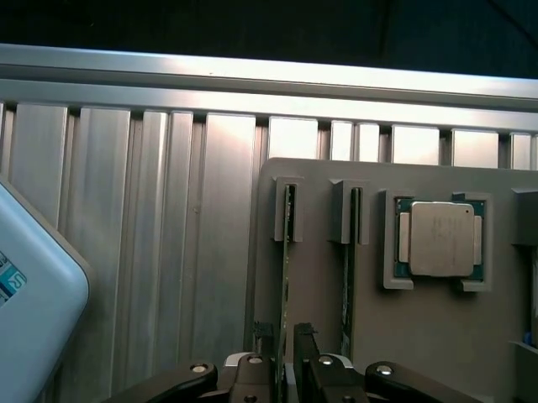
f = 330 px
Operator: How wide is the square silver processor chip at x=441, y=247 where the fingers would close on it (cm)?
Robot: Best guess: 3.7 centimetres.
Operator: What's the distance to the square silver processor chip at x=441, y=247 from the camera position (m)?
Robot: Depth: 0.188 metres.
